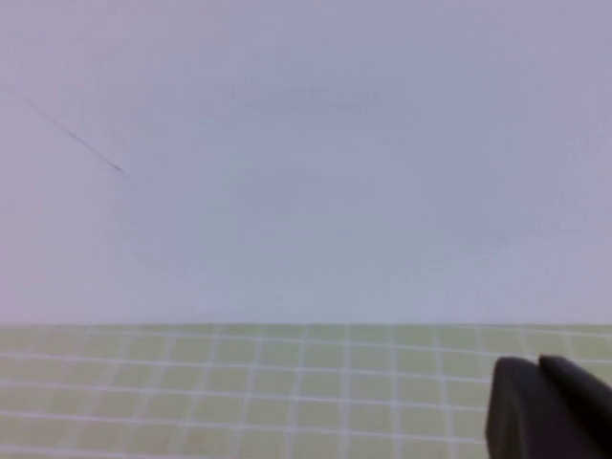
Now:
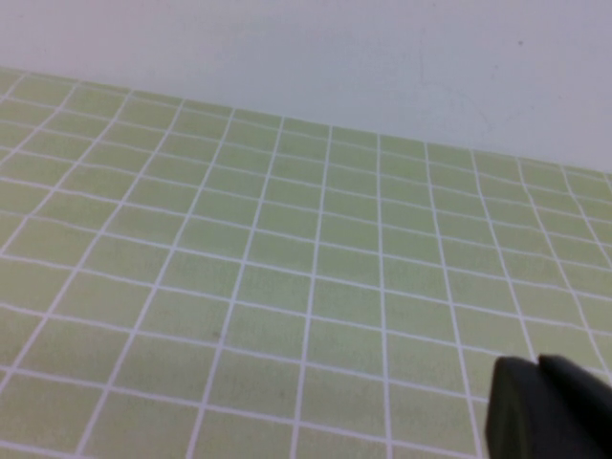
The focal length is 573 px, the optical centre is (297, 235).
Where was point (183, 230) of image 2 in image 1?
out of view
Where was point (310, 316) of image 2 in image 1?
out of view
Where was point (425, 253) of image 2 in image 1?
out of view
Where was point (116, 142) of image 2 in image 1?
[135, 392]
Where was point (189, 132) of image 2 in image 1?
[199, 365]
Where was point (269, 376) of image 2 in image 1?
out of view
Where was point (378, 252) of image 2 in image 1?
out of view
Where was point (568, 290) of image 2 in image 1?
out of view
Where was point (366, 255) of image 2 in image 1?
out of view
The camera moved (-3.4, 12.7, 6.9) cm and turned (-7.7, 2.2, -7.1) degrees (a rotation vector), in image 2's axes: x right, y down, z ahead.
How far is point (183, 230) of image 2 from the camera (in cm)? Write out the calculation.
Match in image 1: out of view, so can't triangulate
Depth ~ 39.9 cm
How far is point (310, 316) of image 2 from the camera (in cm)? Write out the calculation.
Match in image 1: out of view, so can't triangulate
Depth ~ 35.8 cm
